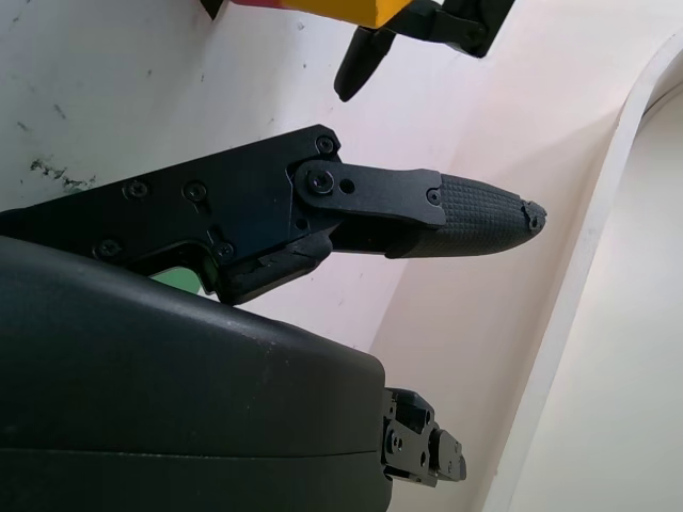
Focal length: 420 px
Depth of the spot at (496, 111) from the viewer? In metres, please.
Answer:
0.593 metres
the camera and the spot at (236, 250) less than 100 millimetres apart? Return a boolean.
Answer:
true
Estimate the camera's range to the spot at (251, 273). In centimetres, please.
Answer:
7.8 centimetres
